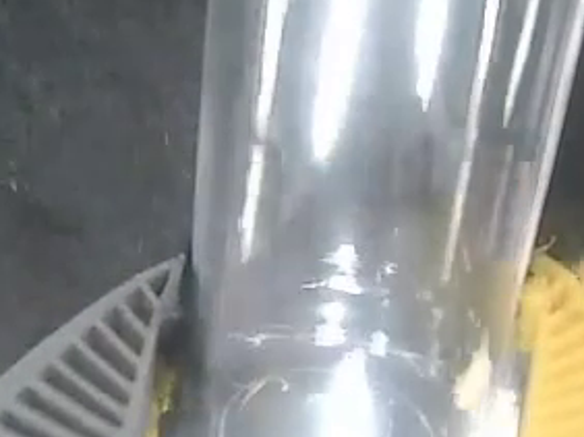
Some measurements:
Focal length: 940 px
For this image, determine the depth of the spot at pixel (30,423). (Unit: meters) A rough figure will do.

~0.10 meters.

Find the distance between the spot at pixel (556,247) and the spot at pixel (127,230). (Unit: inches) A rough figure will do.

~3 inches.

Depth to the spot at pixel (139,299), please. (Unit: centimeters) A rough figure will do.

~12 centimeters.

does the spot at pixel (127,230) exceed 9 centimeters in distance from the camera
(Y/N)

Y.

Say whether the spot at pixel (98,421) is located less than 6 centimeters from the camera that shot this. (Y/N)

N.

